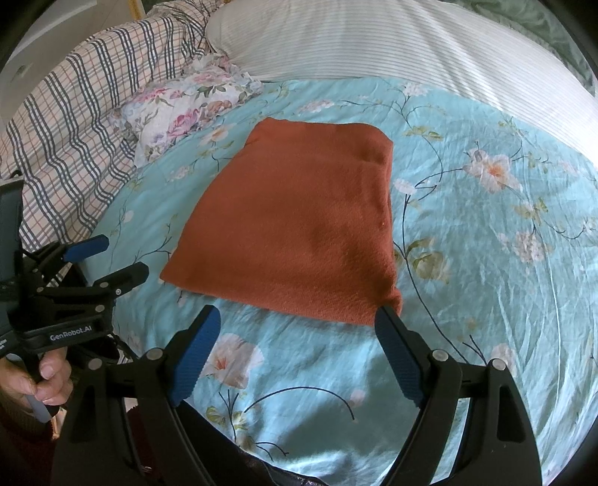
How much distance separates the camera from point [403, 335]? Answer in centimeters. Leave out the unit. 8.5
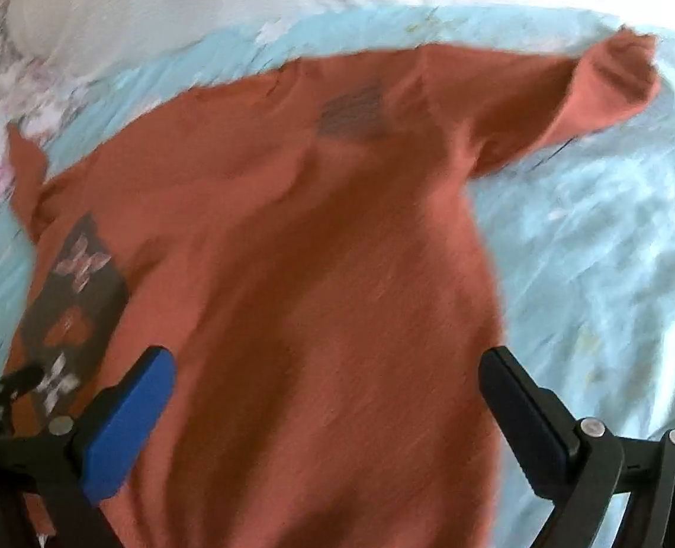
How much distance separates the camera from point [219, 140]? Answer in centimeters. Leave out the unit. 34.1
